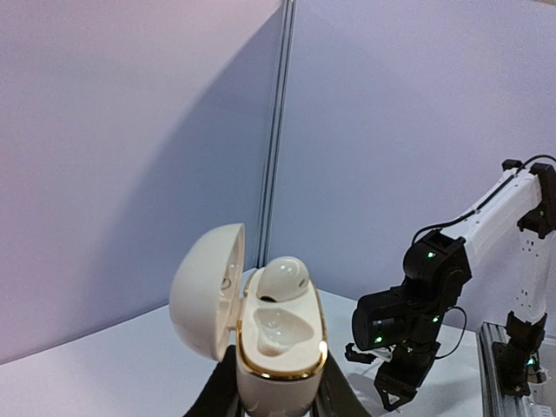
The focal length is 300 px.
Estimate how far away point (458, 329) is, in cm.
62.4
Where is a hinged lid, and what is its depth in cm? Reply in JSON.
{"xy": [207, 280], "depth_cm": 7.2}
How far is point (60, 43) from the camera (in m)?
0.334
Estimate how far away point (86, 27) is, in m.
0.362
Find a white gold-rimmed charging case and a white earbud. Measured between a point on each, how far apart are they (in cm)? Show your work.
White gold-rimmed charging case: pixel (282, 342), depth ~ 6.6 cm
White earbud: pixel (284, 278), depth ~ 8.2 cm
Difference across the image ~ 1.2 cm
Depth difference = 8.2 - 6.6 = 1.6 cm
Total distance = sqrt(difference across the image**2 + depth difference**2) = sqrt(1.2**2 + 1.6**2) = 2.0 cm
